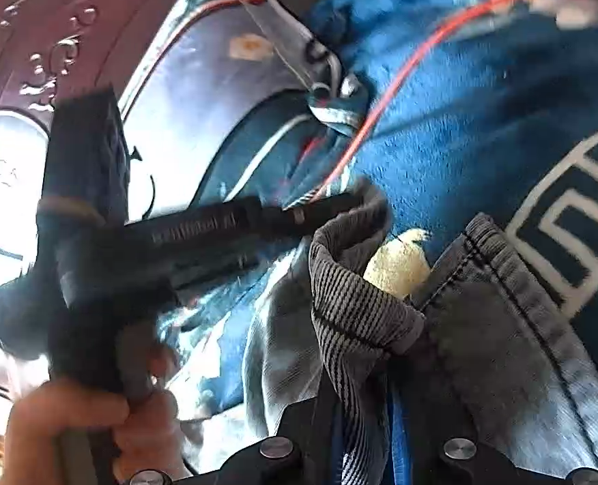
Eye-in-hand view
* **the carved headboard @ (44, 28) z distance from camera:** 636 mm
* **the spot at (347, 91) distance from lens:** 353 mm
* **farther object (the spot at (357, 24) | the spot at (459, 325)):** The spot at (357, 24)
